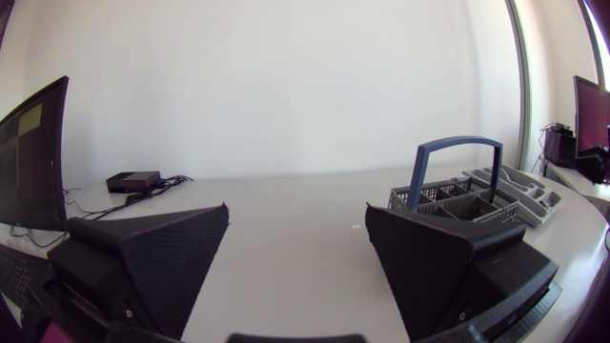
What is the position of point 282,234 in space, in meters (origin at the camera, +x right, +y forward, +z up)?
(-0.029, 0.438, -0.169)

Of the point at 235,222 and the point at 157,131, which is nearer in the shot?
the point at 235,222

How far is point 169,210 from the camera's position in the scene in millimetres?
545

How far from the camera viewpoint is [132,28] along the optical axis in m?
0.649

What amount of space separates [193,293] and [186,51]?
0.878 m

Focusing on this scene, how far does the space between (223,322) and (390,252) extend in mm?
268

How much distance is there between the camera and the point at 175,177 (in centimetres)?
77.3

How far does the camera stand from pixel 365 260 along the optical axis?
1.102ft

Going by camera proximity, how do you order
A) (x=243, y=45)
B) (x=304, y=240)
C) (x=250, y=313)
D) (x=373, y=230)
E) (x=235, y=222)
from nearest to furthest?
1. (x=373, y=230)
2. (x=250, y=313)
3. (x=304, y=240)
4. (x=235, y=222)
5. (x=243, y=45)

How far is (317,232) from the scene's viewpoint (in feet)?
1.438

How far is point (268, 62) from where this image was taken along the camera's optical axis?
2.392 ft

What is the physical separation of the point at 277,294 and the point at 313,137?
0.596m

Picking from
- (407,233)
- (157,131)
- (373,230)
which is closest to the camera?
(407,233)

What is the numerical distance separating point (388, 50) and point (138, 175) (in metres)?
1.108

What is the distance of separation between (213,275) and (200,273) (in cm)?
30.2

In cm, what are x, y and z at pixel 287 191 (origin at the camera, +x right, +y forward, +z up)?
(-2.7, 67.3, -11.2)

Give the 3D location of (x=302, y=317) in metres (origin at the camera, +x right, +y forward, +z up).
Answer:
(0.009, 0.229, -0.216)

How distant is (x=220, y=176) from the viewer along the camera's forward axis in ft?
2.680

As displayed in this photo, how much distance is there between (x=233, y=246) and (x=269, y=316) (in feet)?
0.628

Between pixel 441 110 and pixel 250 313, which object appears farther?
pixel 441 110

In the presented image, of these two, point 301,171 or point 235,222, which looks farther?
point 301,171

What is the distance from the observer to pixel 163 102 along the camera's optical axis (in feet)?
2.429

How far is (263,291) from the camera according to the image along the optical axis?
11.04 inches
